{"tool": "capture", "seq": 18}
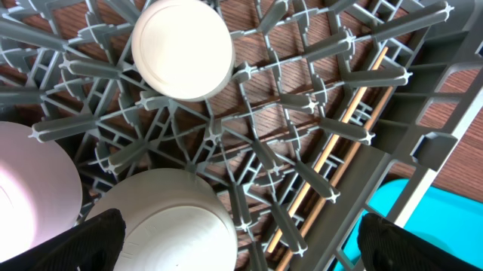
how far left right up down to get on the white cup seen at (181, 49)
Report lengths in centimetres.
left: 3.3, then up: 5.6
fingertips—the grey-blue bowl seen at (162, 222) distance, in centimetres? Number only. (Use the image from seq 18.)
8.2
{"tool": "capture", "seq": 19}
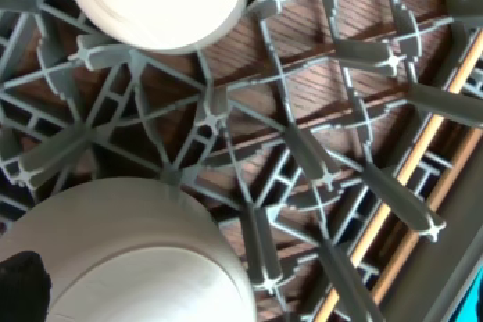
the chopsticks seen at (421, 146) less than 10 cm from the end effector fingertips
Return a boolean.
False
